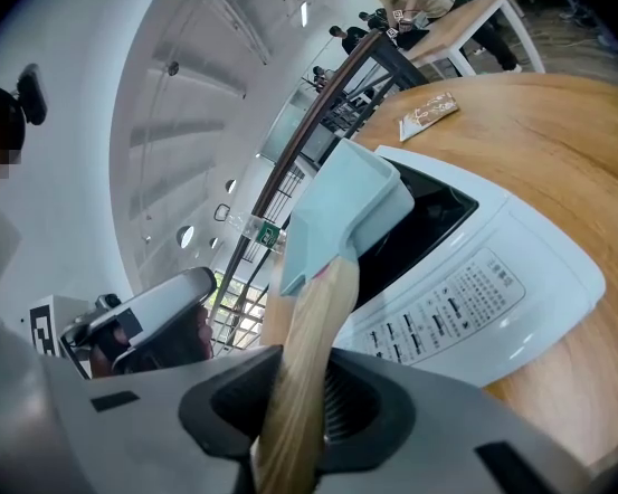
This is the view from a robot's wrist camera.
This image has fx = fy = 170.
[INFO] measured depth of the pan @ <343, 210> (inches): 8.0
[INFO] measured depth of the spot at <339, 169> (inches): 9.0
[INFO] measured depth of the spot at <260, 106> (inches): 184.4
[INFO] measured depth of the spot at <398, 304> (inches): 4.4
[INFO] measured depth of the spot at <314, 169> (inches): 185.8
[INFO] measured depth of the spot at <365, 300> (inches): 5.7
